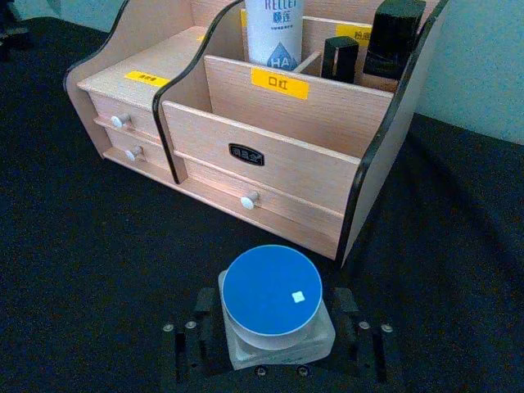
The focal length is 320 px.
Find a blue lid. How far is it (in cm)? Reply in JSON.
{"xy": [272, 291], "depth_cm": 14.3}
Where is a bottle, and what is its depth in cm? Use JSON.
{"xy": [273, 20], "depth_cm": 23.2}
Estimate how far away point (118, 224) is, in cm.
28.4
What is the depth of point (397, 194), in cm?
28.9
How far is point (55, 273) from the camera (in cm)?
25.2
